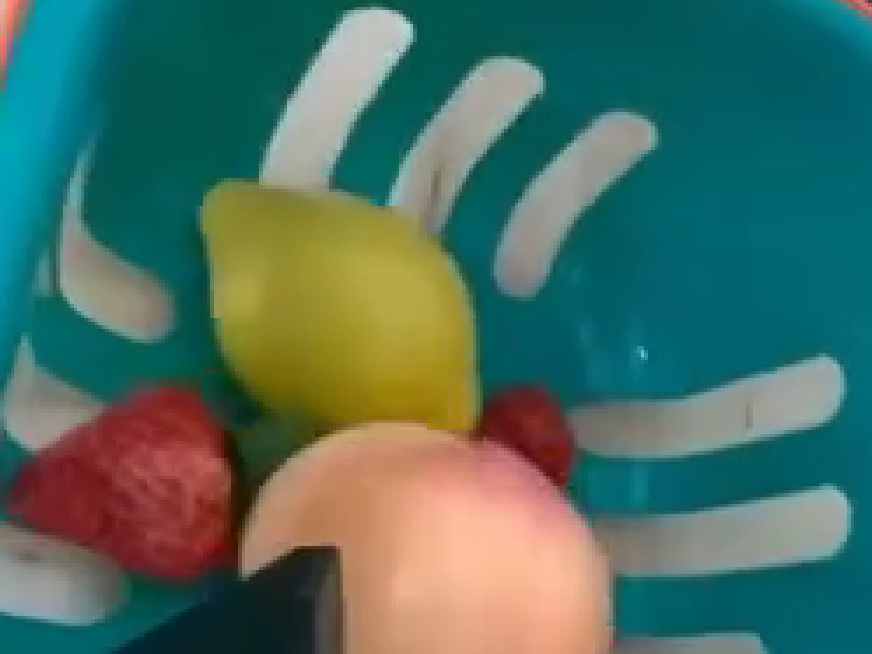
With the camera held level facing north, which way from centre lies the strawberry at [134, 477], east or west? west
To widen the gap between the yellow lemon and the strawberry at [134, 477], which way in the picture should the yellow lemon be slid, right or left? right
